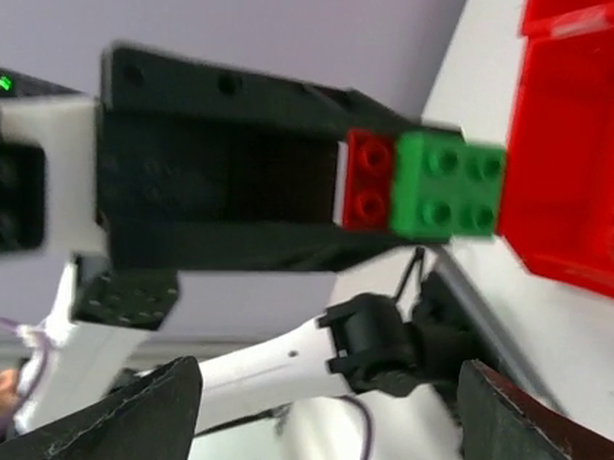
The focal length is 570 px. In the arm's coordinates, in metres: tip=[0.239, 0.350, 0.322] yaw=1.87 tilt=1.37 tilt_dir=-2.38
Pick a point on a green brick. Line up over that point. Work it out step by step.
Green brick: at (447, 177)
Spot straight below the gripper: right of the picture
Offset right in the picture: about -0.003 m
Offset up in the picture: about 0.061 m
Picture right, in the arm's axes = (cos(yaw), sin(yaw)) = (cos(1.87), sin(1.87)) = (-0.295, 0.956)
Picture up, in the arm's axes = (-sin(yaw), cos(yaw)) = (-0.956, -0.295)
Move = offset right * picture right + offset up * picture up = -0.003 * (-0.295, 0.956) + 0.061 * (-0.956, -0.295) = (-0.057, -0.021) m
Target = tip + move = (0.239, 0.350) + (-0.057, -0.021) = (0.182, 0.329) m
Distance to move = sqrt((-0.057)^2 + (-0.021)^2) = 0.061 m
Lined up before the move (within 0.02 m)? 0.061 >= 0.02, so no
